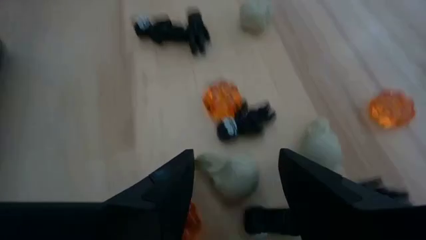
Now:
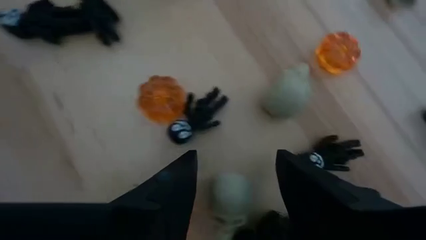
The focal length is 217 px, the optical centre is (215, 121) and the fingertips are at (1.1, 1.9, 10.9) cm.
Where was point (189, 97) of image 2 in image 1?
[243, 104]
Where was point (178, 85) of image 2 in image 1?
[237, 89]
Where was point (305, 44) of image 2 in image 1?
[359, 97]
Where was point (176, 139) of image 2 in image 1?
[222, 135]
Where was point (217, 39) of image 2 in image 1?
[281, 73]
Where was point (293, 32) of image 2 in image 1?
[349, 85]
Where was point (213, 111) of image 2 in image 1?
[261, 121]
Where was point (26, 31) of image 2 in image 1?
[145, 33]
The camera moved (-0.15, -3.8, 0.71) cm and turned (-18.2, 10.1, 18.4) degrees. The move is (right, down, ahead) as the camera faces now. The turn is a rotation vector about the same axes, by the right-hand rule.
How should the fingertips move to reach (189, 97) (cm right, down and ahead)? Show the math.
Match in image 1: (243, 104)
Lens distortion: small
Without the rotation = (243, 104) rotated by (18.2, -10.1, -18.4) degrees = (187, 29)
Parallax in y = 29 − 97 = -68 px
Pixels from centre = 29 − 121 = -92 px
Depth = (focal length × move down − pixels from centre × move ahead) / parallax = (217 × (-3.8) − (-92) × 0.71) / (-68) = (-824.6 − (-65.32)) / (-68) = -759.28 / (-68) = 11.2 cm
Right of the camera = (x − centre x) × depth / focal length = (189 − 215) × 11.2 / 217 = -1.3 cm
Down from the camera = (y − centre y) × depth / focal length = (97 − 121) × 11.2 / 217 = -1.2 cm
From the fingertips = (right, down, depth) − fingertips = (-1.3, -1.2, 11.2) − (1.1, 1.9, 10.9) = (-2.4, -3.1, 0.3) cm
If I closed now, would that point be between the fingertips? no
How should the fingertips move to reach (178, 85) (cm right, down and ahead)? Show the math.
Match in image 1: (237, 89)
Lens distortion: small
Without the rotation = (237, 89) rotated by (18.2, -10.1, -18.4) degrees = (175, 14)
Parallax in y = 14 − 85 = -71 px
Pixels from centre = 14 − 121 = -107 px
Depth = (focal length × move down − pixels from centre × move ahead) / parallax = (217 × (-3.8) − (-107) × 0.71) / (-71) = (-824.6 − (-75.97)) / (-71) = -748.63 / (-71) = 10.5 cm
Right of the camera = (x − centre x) × depth / focal length = (178 − 215) × 10.5 / 217 = -1.8 cm
Down from the camera = (y − centre y) × depth / focal length = (85 − 121) × 10.5 / 217 = -1.7 cm
From the fingertips = (right, down, depth) − fingertips = (-1.8, -1.7, 10.5) − (1.1, 1.9, 10.9) = (-2.9, -3.6, -0.4) cm
If I closed now, would that point be between the fingertips? no
